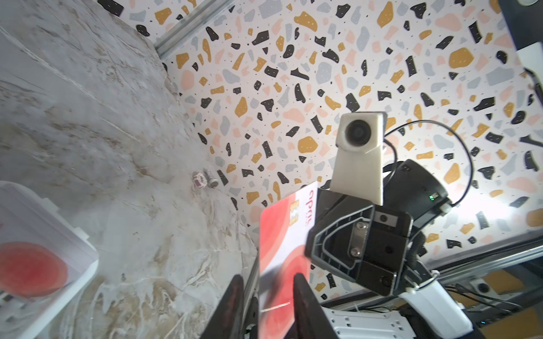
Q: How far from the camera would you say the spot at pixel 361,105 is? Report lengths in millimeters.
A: Approx. 607 millimeters.
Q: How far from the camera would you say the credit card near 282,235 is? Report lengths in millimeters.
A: Approx. 93 millimeters.
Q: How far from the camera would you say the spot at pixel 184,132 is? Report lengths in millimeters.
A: Approx. 527 millimeters.
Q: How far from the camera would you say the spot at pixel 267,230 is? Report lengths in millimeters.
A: Approx. 83 millimeters.
